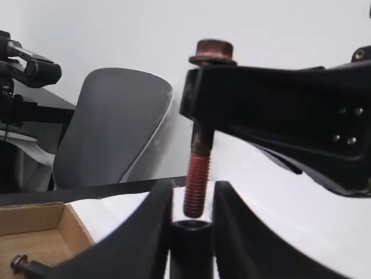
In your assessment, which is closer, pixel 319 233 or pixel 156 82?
pixel 319 233

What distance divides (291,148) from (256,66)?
69.8 cm

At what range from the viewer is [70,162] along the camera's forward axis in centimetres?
107.5

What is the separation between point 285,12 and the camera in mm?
724

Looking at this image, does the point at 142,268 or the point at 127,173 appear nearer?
the point at 142,268

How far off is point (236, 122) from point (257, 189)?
69.1cm

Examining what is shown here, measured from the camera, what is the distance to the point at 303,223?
2.195 ft

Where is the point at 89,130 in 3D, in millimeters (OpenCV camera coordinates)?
(-356, 14, 1053)

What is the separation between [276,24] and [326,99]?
698mm

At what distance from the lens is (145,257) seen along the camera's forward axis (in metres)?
0.067

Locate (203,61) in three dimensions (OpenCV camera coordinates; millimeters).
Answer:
(7, -24, 106)

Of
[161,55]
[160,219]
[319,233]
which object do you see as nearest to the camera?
[160,219]

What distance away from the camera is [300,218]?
67.4cm

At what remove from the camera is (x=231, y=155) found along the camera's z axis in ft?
2.664

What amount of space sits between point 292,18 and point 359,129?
2.268 feet

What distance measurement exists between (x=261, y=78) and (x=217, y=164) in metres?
0.745

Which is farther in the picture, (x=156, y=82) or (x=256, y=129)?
(x=156, y=82)

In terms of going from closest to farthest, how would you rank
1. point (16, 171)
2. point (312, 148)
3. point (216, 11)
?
point (312, 148) < point (216, 11) < point (16, 171)

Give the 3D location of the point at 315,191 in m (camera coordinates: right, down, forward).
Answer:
(0.296, 0.146, 0.661)

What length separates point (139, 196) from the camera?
58.8cm

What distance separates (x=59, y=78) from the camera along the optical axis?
100.0 cm

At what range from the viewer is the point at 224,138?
828 mm

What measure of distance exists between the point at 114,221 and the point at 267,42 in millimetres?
573
